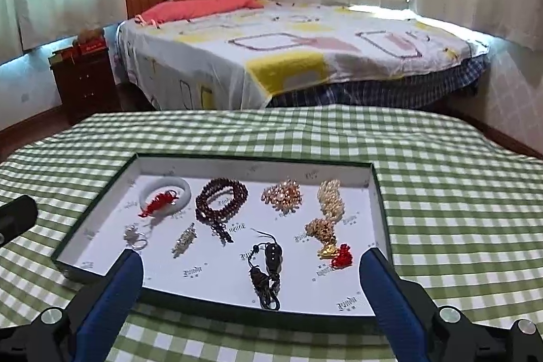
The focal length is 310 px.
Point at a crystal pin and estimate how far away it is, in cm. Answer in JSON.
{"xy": [183, 241], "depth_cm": 31.8}
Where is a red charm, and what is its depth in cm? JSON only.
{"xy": [343, 257], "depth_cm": 27.7}
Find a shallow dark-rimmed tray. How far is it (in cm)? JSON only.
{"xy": [252, 164], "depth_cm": 39.2}
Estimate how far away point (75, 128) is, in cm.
66.1
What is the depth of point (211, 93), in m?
0.82
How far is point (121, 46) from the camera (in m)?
1.98
